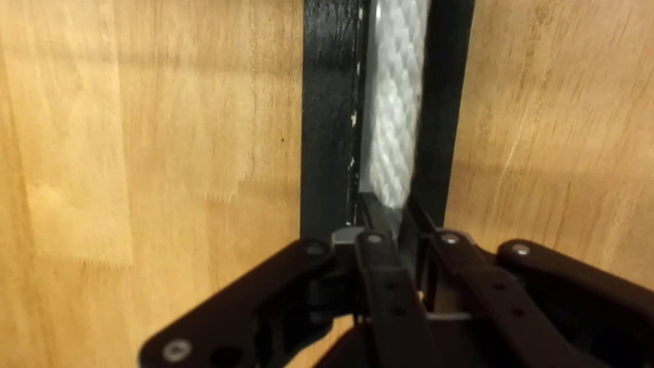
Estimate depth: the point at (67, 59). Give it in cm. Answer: The point at (67, 59) sits about 25.3 cm away.
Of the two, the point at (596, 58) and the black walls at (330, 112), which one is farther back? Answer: The point at (596, 58), I'd say.
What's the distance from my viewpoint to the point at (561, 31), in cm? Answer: Around 21.5 cm.
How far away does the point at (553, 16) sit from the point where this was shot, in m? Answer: About 0.214 m.
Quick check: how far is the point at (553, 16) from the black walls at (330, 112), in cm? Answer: 12.7 cm or so.
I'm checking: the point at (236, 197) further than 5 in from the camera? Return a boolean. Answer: true
